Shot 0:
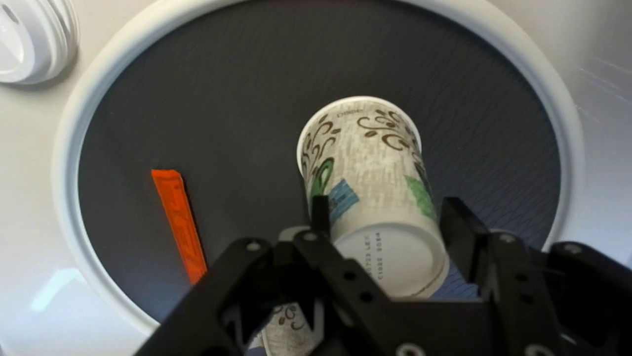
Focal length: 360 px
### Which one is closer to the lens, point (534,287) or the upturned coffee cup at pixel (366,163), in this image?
Point (534,287) is nearer.

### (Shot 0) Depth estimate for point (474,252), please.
Its depth is about 13.2 cm.

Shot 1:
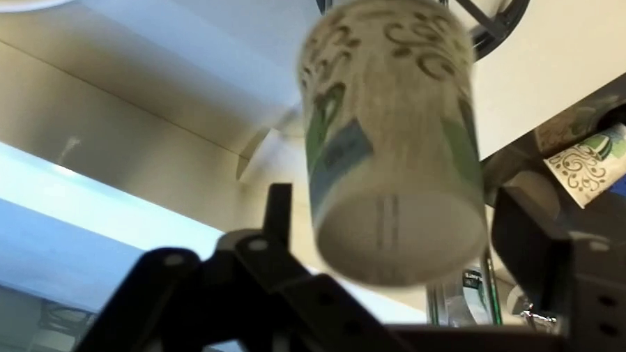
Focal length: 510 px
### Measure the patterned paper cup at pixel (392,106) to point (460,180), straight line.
Estimated: 3.6 cm.

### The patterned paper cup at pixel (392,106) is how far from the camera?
I'd say 18.4 cm.

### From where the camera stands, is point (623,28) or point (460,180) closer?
Point (460,180) is the nearer one.

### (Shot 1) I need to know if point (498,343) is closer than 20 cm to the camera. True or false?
True.

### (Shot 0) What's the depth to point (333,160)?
Roughly 20.1 cm from the viewpoint.

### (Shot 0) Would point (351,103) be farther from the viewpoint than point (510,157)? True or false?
False.

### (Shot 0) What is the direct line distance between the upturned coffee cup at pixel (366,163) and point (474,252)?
My estimate is 7.3 cm.

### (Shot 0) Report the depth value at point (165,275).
Estimated at 35.1 cm.

